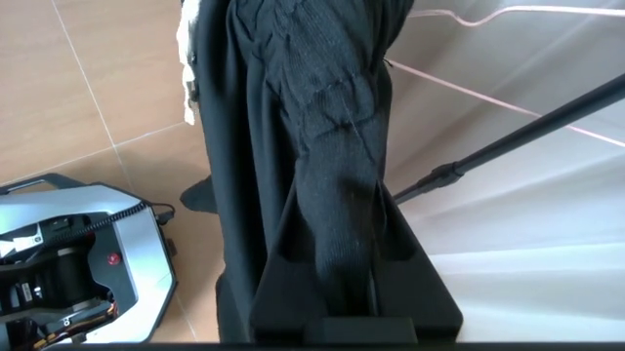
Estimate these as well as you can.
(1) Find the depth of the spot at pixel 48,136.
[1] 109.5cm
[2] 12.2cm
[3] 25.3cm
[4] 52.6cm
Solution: 1
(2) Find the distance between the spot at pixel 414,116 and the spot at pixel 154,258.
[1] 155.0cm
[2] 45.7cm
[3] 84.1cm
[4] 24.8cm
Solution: 3
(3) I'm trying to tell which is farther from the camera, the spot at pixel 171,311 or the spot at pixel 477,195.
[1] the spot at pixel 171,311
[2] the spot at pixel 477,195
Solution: 1
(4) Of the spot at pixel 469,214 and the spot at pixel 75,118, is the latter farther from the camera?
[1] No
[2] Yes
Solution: 2
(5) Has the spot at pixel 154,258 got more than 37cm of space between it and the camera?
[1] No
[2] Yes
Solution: 2
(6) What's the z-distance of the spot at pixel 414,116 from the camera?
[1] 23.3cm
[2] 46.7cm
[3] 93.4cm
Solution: 3
